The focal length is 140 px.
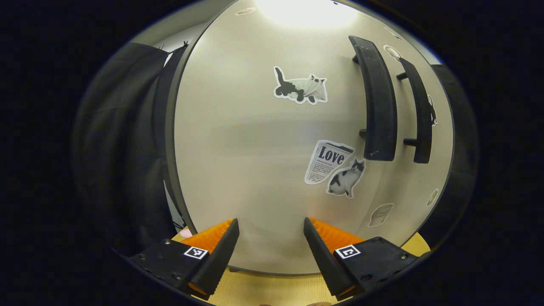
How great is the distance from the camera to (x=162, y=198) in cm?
63.1

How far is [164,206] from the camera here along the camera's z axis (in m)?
0.633

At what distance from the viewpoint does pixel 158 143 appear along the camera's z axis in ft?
2.067

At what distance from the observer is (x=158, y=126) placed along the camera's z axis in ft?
2.015

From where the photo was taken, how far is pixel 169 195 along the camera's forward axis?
27.35 inches
